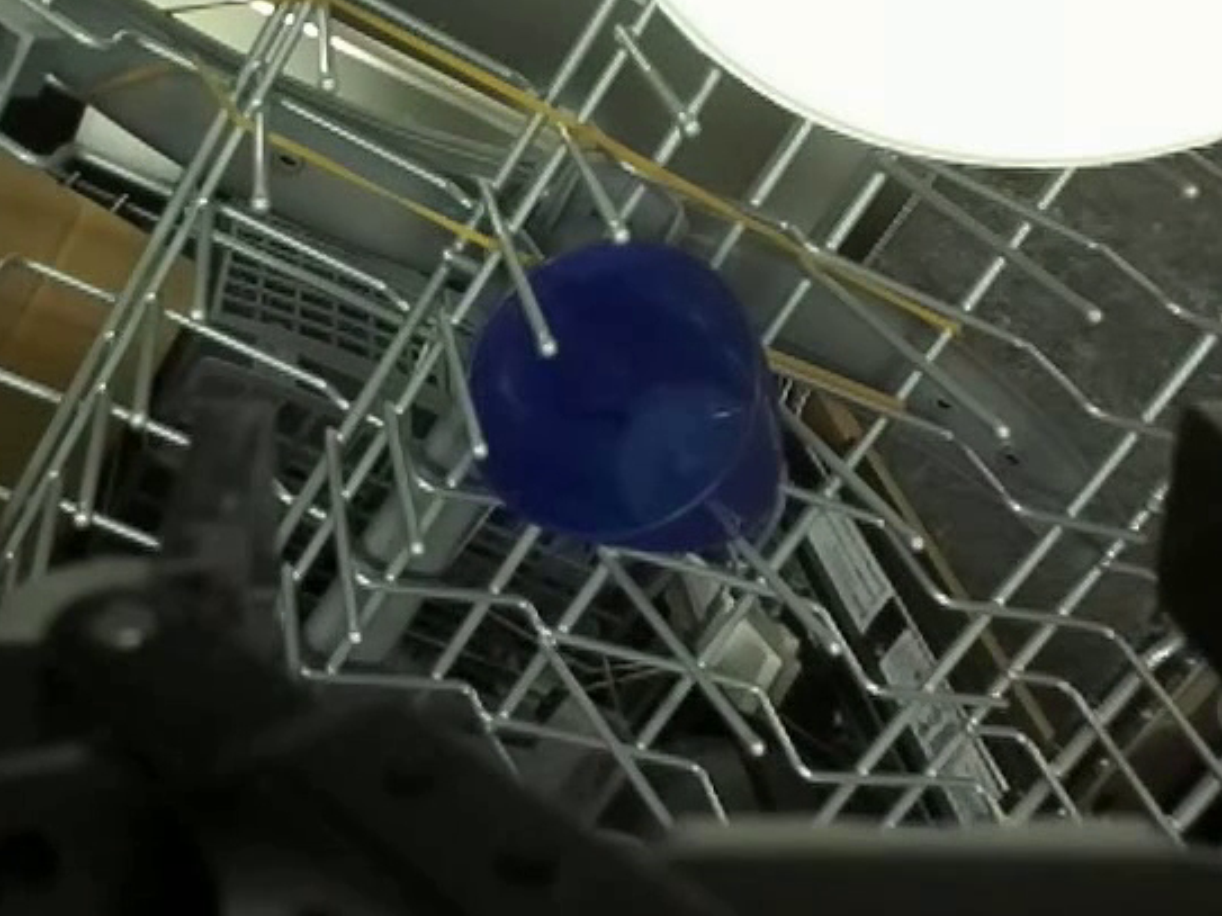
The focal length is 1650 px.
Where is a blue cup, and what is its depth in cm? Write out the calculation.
Pixel: (626, 399)
Endpoints: (601, 243), (643, 551)
Apparent size = sqrt((643 - 601)**2 + (551 - 243)**2) = 311 px
Real size ~ 7.7 cm
Distance = focal length * real size / apparent size = 1650 * 7.7 / 311 = 40.9 cm
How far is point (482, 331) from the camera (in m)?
0.421
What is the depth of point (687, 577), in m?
0.517
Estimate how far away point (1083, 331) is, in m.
0.492
